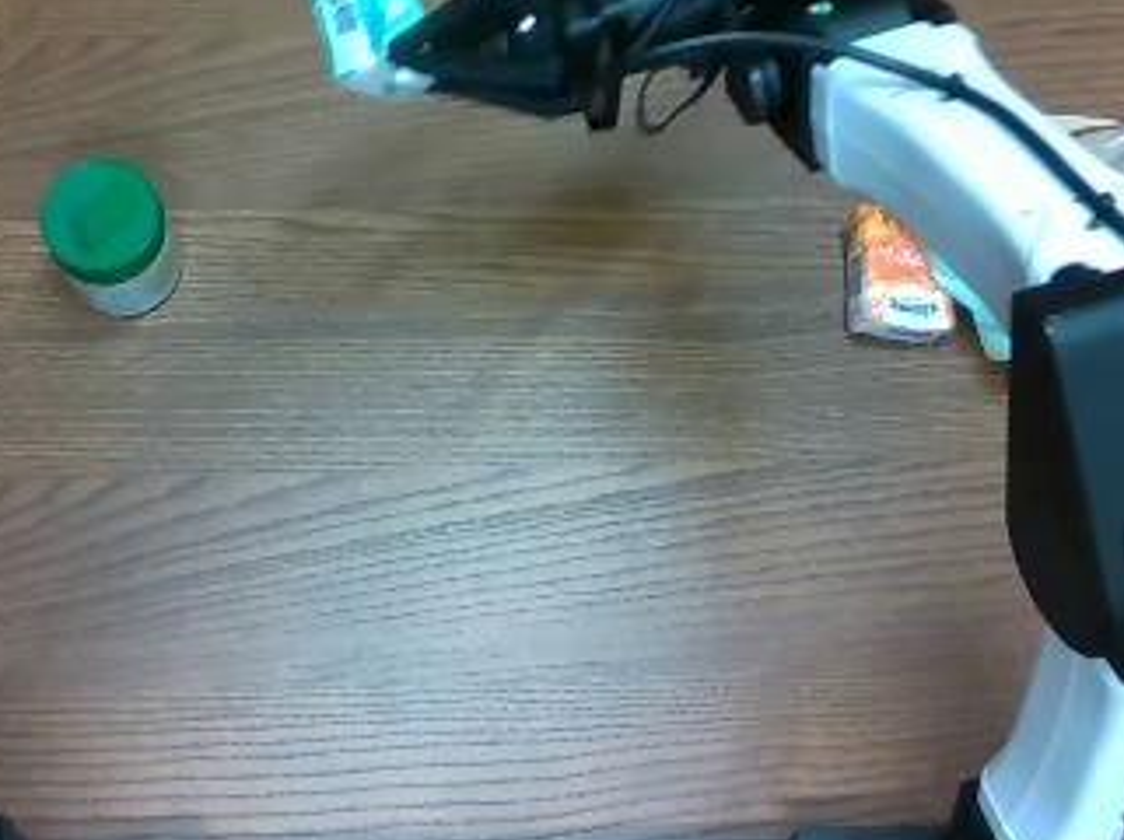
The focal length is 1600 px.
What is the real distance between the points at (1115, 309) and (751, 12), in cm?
26.3
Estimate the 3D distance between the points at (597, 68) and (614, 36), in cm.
2.5
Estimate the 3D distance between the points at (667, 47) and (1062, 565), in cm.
30.4
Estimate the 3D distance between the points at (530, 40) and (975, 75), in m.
0.20
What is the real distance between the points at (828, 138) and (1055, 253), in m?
0.15
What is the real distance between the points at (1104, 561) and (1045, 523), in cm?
3.4
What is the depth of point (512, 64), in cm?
71.9
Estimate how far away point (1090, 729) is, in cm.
58.0
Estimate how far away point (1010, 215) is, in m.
0.54
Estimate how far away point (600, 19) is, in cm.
68.8
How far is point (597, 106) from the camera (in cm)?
76.8
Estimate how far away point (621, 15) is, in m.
0.69
